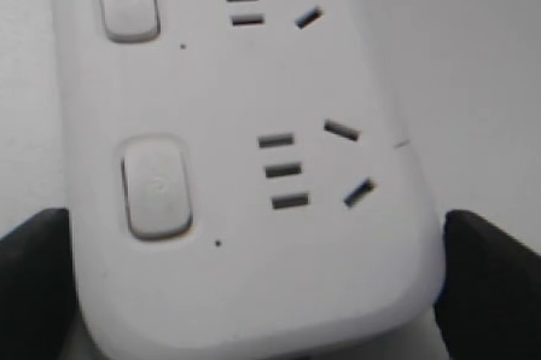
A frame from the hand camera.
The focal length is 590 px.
Aligning the fingers with the power strip @ column 245, row 73, as seen in the wrist camera, takes a vertical move of 1.5 inches up.
Moving straight along its axis, the tool tip reaches the level of the power strip @ column 245, row 73 after 0.8 inches.
